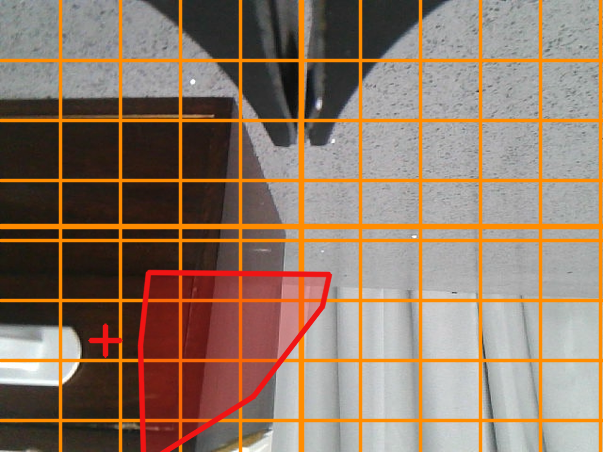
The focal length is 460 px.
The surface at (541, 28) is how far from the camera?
about 22.9 centimeters
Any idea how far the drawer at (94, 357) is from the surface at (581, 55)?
about 30.2 centimeters
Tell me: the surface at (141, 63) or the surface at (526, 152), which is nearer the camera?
the surface at (141, 63)
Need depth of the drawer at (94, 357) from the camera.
about 24.9 centimeters
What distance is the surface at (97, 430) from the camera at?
about 23.9 centimeters
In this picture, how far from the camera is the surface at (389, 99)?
about 28.8 centimeters
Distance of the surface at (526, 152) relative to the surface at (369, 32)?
about 31.3 centimeters
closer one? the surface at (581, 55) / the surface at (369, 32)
the surface at (369, 32)
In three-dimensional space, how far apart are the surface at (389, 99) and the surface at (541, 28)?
about 8.7 centimeters
